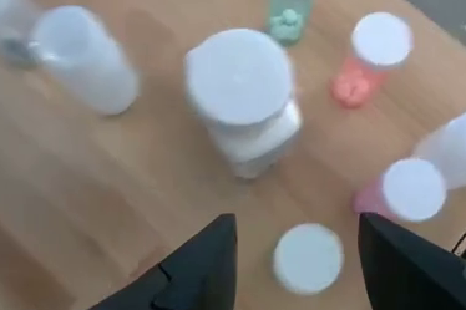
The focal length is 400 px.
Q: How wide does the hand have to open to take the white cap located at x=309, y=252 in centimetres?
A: 2.6 cm
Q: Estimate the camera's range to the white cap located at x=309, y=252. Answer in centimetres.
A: 15.9 cm
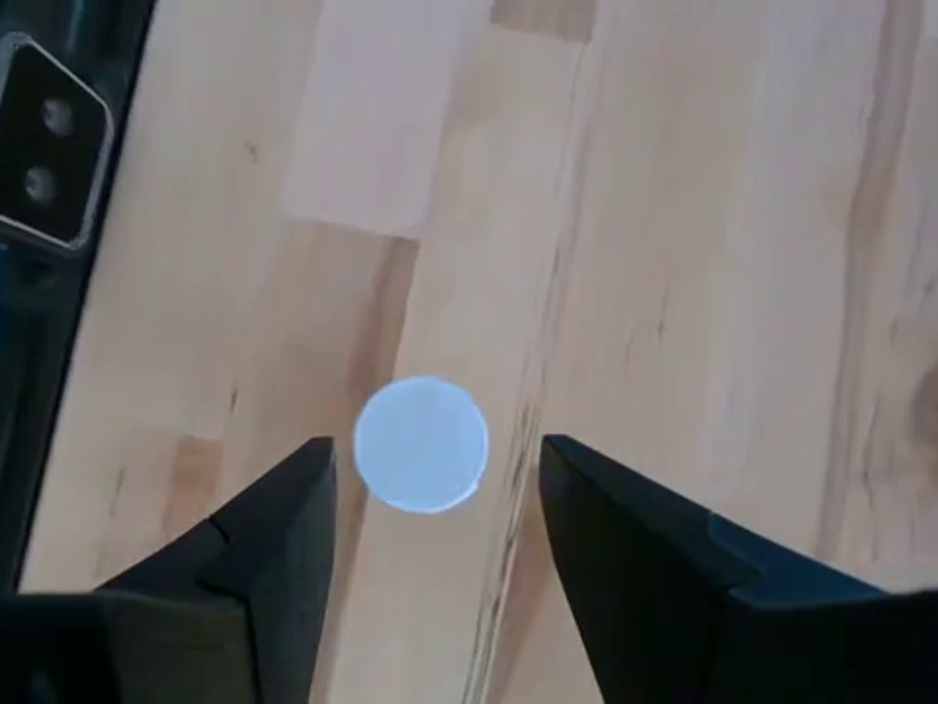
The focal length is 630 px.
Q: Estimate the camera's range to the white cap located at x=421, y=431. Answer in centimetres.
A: 12.2 cm
